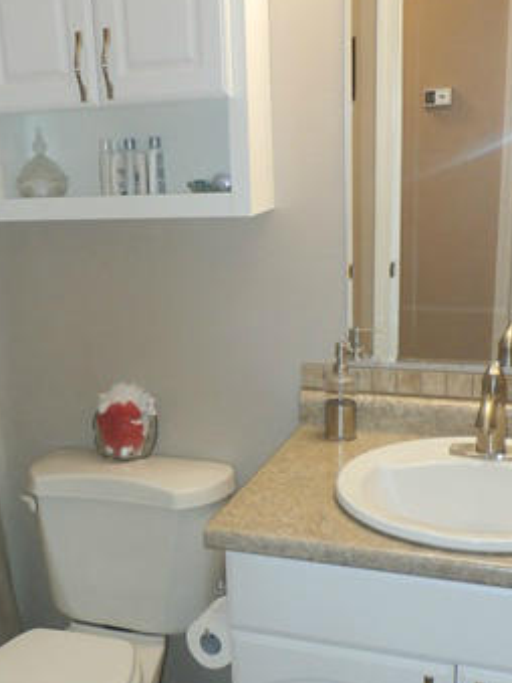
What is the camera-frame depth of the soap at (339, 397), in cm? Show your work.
Edge pixels: (340, 340), (339, 442)
Real span across the view: about 20.2 cm
Span in the image = sqrt((340 - 339)^2 + (442 - 340)^2) = 102 px
Focal length: about 930 px
Depth = focal length * real span / span in the image = 930 * 20.2 / 102 = 184.2 cm
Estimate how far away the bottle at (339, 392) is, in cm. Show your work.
Edge pixels: (340, 340), (339, 441)
Real span across the view: about 20.1 cm
Span in the image = sqrt((340 - 339)^2 + (441 - 340)^2) = 101 px
Depth = focal length * real span / span in the image = 930 * 20.1 / 101 = 185.1 cm
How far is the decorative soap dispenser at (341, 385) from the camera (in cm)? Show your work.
Edge pixels: (340, 340), (339, 442)
Real span across the view: about 20.2 cm
Span in the image = sqrt((340 - 339)^2 + (442 - 340)^2) = 102 px
Depth = focal length * real span / span in the image = 930 * 20.2 / 102 = 184.2 cm
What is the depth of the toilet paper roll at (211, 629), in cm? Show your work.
Edge pixels: (216, 599), (222, 669)
Real span across the view: about 13.5 cm
Span in the image = sqrt((222 - 216)^2 + (669 - 599)^2) = 70 px
Depth = focal length * real span / span in the image = 930 * 13.5 / 70 = 179.4 cm
